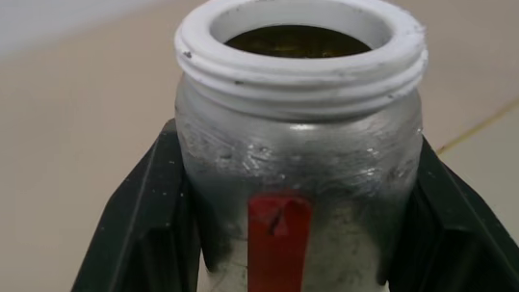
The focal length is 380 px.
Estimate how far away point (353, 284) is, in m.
0.067
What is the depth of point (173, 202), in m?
0.061
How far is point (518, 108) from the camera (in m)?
0.270
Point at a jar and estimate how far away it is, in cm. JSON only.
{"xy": [324, 130], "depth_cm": 5.5}
